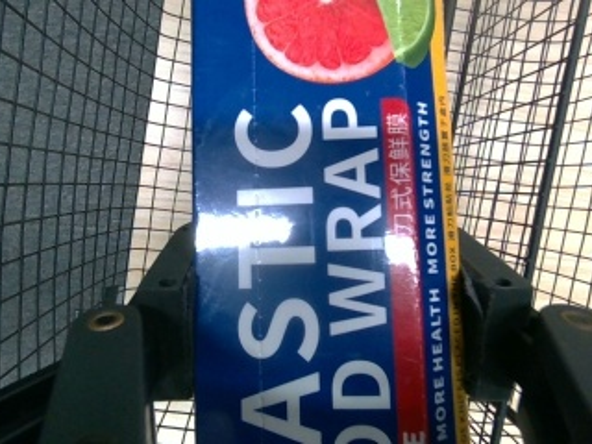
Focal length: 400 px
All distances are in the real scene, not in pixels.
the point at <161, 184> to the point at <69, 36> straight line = 63.9 cm
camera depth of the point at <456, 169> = 30.3 cm
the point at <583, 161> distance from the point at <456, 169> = 9.8 cm
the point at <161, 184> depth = 28.1 cm
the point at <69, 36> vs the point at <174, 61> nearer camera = the point at <174, 61>
